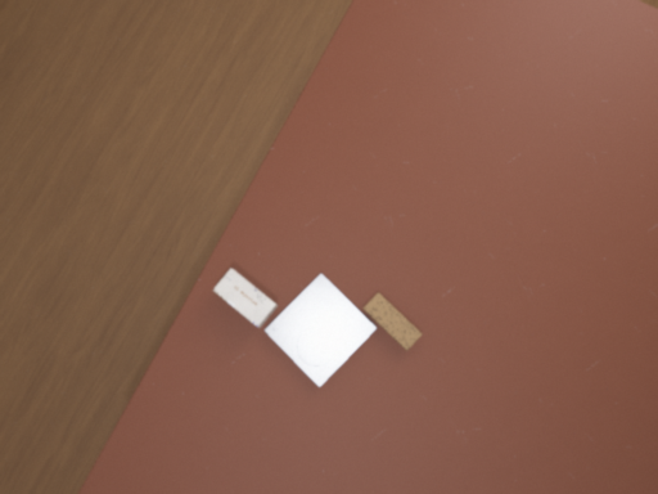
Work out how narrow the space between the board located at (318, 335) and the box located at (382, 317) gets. 0.6 cm
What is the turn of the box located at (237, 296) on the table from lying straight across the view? 39°
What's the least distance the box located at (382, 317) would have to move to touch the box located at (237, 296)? 11.4 cm
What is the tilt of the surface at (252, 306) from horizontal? 0°
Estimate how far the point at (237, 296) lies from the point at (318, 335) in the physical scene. 11.9 cm
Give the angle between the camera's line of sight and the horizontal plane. 81°
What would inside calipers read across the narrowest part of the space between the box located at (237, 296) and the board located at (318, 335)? 0.7 cm
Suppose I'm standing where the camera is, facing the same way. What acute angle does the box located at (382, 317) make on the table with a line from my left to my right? 44°
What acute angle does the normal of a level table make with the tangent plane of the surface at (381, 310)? 89°
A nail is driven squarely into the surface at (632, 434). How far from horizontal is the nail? 90°
